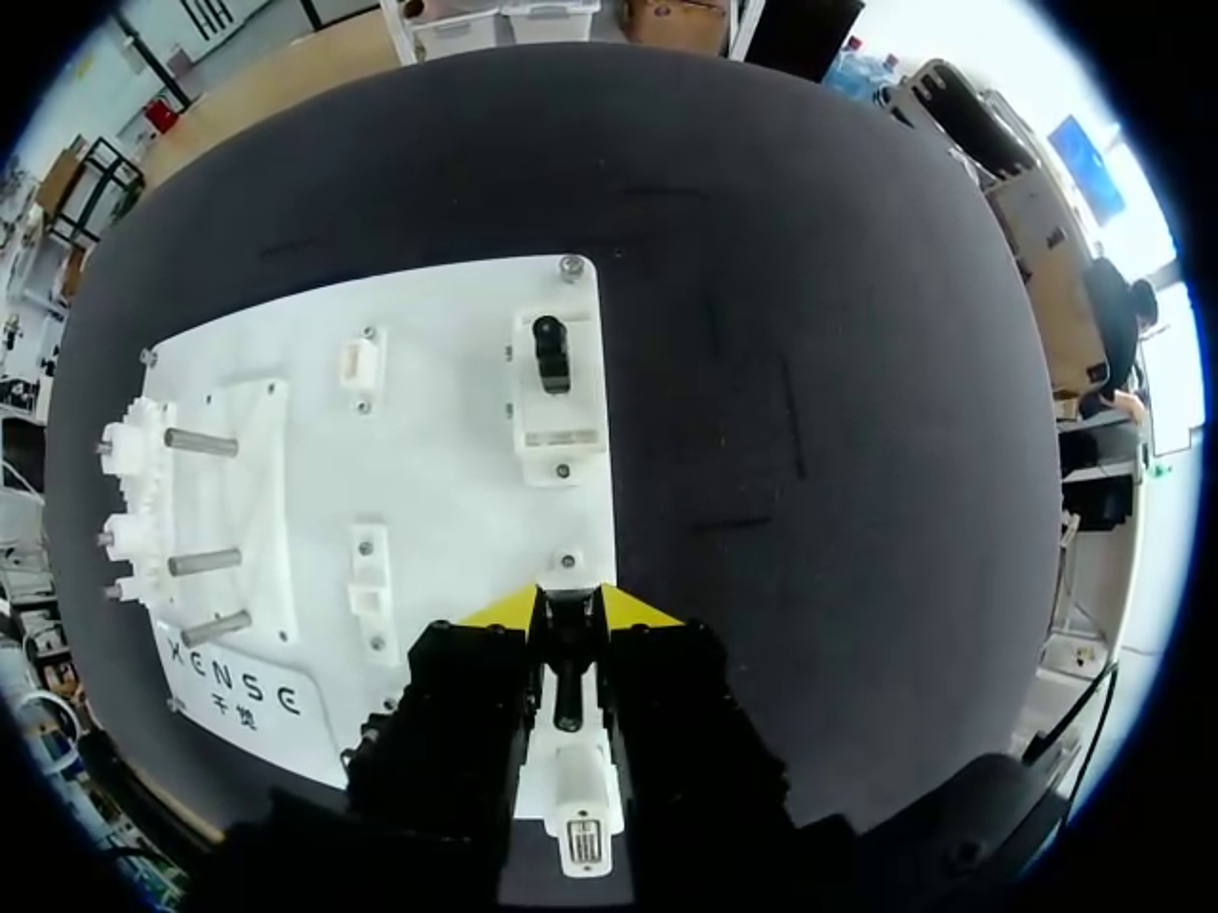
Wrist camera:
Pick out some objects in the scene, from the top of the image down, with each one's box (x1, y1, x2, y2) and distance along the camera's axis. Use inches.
white plastic board: [145, 255, 615, 787], 5.5 in
white plastic bracket: [510, 259, 609, 487], 5.0 in
white plastic bracket: [339, 325, 386, 415], 5.2 in
white plastic bracket: [348, 525, 402, 668], 5.2 in
white plastic bracket: [537, 548, 603, 592], 5.5 in

